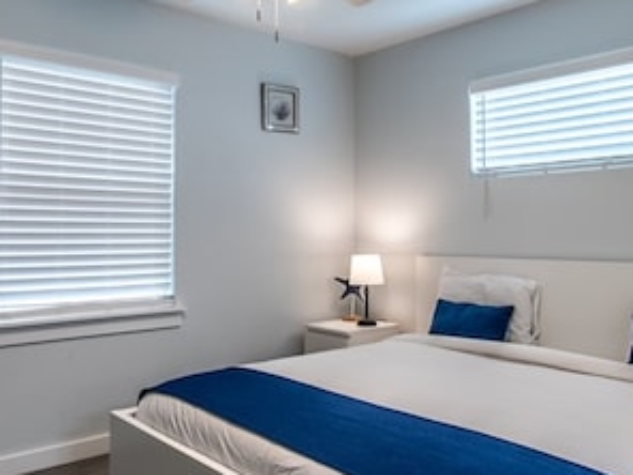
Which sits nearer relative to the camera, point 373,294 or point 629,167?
point 629,167

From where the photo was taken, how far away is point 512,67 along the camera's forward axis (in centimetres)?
372

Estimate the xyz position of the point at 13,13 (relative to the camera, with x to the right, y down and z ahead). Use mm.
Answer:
(-1548, -1142, 2982)

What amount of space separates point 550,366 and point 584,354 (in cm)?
35

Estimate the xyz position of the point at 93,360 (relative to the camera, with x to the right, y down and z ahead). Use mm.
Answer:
(-1235, 673, 3303)

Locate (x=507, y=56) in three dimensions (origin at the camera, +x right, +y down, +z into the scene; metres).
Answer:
(1.17, -1.12, 3.74)

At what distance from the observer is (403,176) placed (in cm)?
433

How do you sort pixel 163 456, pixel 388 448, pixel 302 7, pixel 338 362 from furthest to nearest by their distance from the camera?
pixel 302 7
pixel 338 362
pixel 163 456
pixel 388 448

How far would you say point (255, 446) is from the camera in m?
2.09

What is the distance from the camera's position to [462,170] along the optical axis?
3976mm

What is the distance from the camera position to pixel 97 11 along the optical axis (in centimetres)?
327

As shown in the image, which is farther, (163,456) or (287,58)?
(287,58)

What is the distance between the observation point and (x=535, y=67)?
11.8 feet

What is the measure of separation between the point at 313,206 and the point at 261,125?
717mm

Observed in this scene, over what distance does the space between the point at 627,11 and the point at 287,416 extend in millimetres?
2733

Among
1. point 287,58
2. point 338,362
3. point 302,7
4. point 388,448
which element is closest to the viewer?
point 388,448

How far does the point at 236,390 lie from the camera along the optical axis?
251cm

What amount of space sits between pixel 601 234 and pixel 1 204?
3.16m

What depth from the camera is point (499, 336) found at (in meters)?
3.35

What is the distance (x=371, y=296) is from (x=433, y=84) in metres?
1.58

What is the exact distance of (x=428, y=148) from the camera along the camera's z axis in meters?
4.17

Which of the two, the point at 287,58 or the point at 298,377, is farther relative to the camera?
the point at 287,58

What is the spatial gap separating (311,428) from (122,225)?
1874 mm
